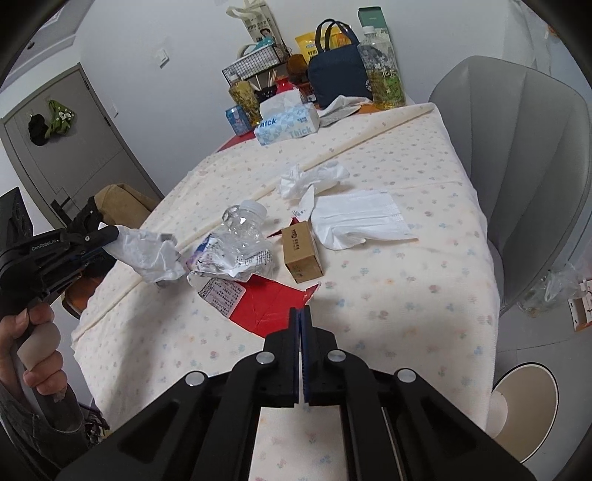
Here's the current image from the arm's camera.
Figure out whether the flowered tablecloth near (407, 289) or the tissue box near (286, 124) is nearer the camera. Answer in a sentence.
Of the tissue box near (286, 124) and the flowered tablecloth near (407, 289), the one in front from the camera's view is the flowered tablecloth.
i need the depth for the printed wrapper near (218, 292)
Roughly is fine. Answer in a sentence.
From the viewpoint of this photo, the printed wrapper near (218, 292) is 0.20 meters away.
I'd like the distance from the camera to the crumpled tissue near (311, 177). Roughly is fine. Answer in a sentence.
Relative to the camera, the crumpled tissue near (311, 177) sits at a depth of 0.25 meters.
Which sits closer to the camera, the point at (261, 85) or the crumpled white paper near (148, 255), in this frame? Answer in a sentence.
When the point at (261, 85) and the crumpled white paper near (148, 255) are compared by distance to the camera, the closer is the crumpled white paper near (148, 255).
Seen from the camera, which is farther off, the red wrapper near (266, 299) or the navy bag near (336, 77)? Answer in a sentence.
Of the red wrapper near (266, 299) and the navy bag near (336, 77), the camera is farther from the navy bag.
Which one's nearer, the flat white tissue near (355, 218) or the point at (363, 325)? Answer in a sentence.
The nearer to the camera, of the flat white tissue near (355, 218) and the point at (363, 325), is the point at (363, 325).
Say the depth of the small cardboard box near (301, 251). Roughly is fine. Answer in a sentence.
Relative to the camera, the small cardboard box near (301, 251) sits at a depth of 0.19 meters.
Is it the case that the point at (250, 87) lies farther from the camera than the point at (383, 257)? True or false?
true
